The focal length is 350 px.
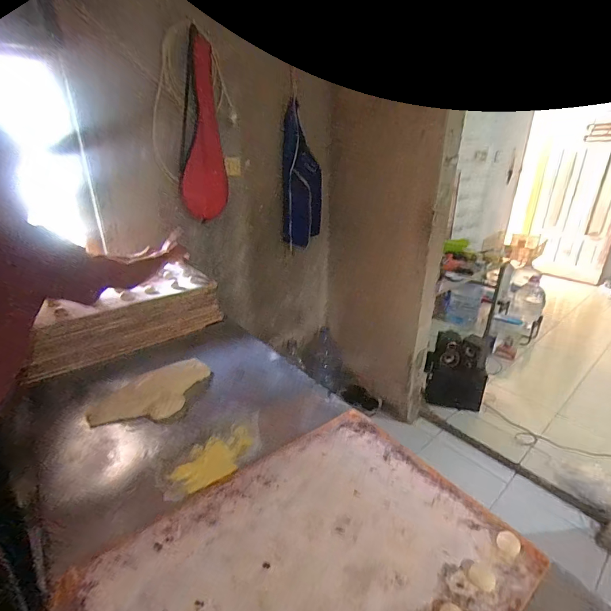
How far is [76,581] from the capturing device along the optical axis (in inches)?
20.56

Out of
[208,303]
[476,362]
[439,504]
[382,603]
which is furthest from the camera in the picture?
[476,362]

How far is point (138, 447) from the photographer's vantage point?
78.3cm

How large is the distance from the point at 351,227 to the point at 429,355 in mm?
936

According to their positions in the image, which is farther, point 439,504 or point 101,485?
point 101,485

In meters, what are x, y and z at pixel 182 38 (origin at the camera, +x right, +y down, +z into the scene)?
(-0.505, -1.096, 1.456)

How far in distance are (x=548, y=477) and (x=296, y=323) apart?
1.580m

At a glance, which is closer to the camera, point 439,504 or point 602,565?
point 439,504

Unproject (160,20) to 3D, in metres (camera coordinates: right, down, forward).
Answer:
(-0.566, -1.111, 1.380)

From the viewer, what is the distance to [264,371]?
1.039 m

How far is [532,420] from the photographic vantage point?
2094mm

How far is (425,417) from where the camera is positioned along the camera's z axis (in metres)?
2.162

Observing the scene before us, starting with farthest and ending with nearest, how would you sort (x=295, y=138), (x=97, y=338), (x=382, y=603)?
(x=295, y=138) → (x=97, y=338) → (x=382, y=603)

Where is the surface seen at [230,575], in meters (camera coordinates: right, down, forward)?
(-0.111, 0.400, 0.525)

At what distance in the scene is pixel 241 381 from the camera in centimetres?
100.1

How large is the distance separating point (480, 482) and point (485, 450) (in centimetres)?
18.9

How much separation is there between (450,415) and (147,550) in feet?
6.492

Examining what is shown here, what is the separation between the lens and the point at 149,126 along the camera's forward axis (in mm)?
1497

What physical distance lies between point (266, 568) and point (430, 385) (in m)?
1.884

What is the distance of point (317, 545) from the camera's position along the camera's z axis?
0.567 meters

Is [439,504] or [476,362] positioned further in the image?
[476,362]

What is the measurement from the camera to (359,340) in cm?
238.1

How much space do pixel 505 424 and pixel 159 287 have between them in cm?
203.3
